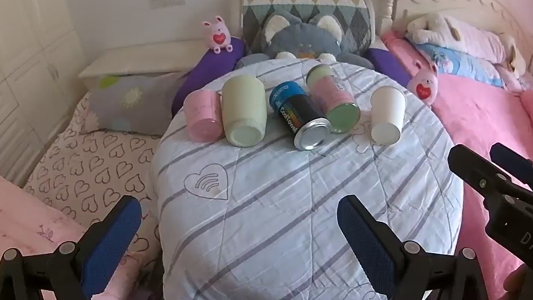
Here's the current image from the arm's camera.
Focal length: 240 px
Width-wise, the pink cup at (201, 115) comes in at 6cm.
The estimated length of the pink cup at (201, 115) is 9cm.
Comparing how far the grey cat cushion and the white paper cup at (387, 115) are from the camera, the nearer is the white paper cup.
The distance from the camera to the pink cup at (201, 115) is 36cm.
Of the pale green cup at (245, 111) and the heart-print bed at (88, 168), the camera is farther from the heart-print bed.
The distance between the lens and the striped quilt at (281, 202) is 29cm.
